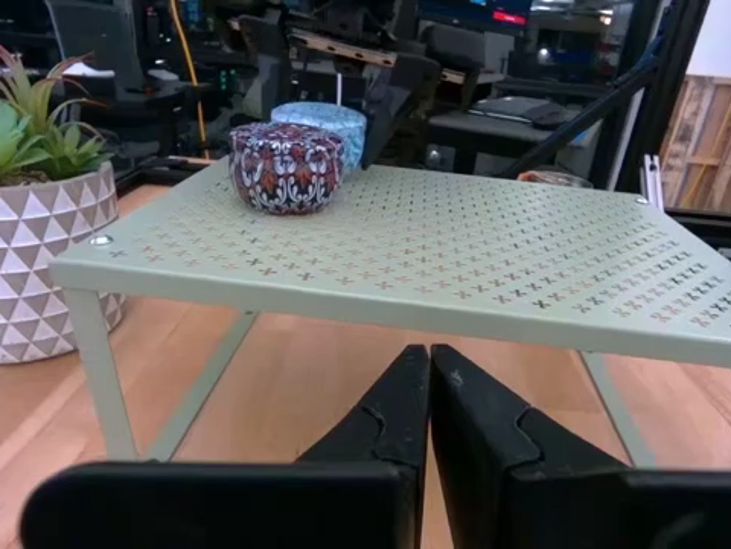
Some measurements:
The range from the camera to point (293, 64) is 35.1 cm.
The distance of point (86, 290) from point (580, 366) is about 35.3 cm.
The depth of point (224, 382) is 34.2 cm.
Point (113, 80) appears at a camera distance of 188.6 cm.
The estimated depth of point (580, 366) from the camera is 39.3 cm.
Looking through the camera, point (86, 290) is about 19.9 cm away.
Of point (32, 133) and point (306, 192), the lower depth value goes to point (306, 192).
The segment joining point (32, 133) and point (293, 64) has a length of 18.0 cm.
